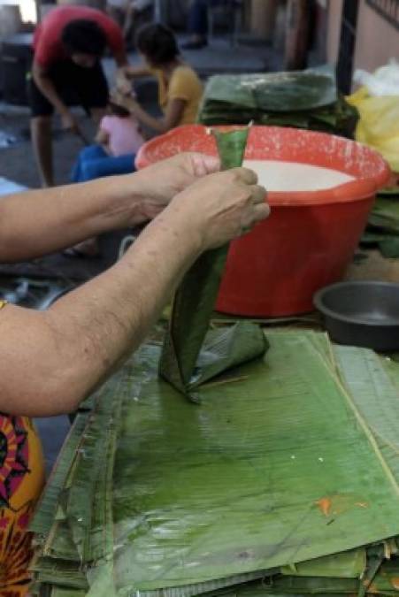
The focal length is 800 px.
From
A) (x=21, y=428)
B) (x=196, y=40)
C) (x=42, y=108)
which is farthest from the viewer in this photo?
(x=196, y=40)

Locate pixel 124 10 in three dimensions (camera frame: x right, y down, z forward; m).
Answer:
(-1.13, -4.32, 11.98)

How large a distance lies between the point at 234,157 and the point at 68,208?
445mm

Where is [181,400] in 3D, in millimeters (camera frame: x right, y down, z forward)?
(-37, 214, 1680)

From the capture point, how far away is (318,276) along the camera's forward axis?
208 cm

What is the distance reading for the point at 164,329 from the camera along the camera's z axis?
6.72 feet

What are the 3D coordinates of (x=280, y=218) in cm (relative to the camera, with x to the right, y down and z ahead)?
(20, -20, 194)

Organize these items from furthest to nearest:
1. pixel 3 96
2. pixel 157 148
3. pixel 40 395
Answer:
pixel 3 96 → pixel 157 148 → pixel 40 395

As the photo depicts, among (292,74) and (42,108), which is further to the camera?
(42,108)

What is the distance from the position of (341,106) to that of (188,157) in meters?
1.53

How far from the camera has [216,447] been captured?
1514 mm

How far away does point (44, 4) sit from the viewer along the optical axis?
1143 cm

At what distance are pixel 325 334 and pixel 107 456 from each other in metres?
0.65

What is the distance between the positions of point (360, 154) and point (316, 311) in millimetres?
463

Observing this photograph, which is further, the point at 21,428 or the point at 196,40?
the point at 196,40

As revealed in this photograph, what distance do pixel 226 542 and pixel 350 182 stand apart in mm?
1036

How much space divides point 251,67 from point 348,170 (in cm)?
869

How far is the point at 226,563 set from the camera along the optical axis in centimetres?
124

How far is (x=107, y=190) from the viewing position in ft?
6.20

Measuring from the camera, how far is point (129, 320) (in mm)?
1249

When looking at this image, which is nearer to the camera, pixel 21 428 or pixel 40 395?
pixel 40 395

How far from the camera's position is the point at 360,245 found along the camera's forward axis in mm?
2582

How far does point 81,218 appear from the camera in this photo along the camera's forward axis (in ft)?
6.22
